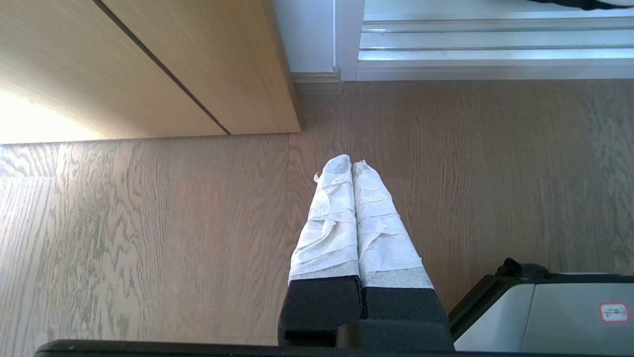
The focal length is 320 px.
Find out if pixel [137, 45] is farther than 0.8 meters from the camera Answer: No
